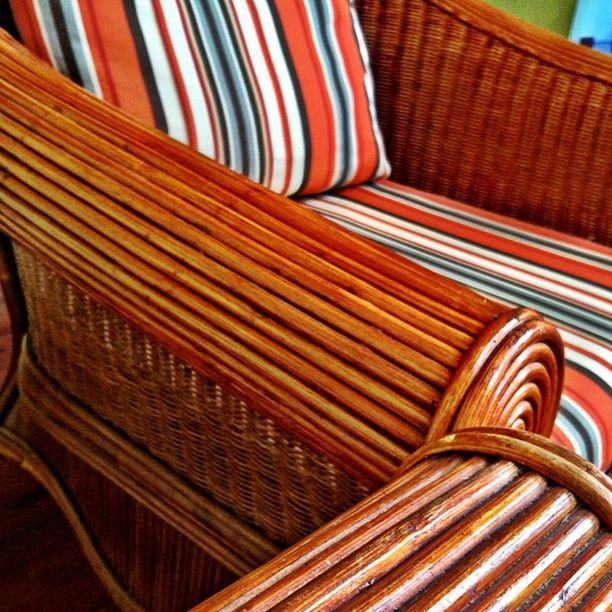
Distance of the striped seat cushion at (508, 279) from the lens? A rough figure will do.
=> ~1.5 m
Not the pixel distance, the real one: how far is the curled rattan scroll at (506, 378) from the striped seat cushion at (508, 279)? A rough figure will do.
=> ~0.5 m
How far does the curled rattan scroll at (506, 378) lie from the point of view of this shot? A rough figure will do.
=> ~1.1 m
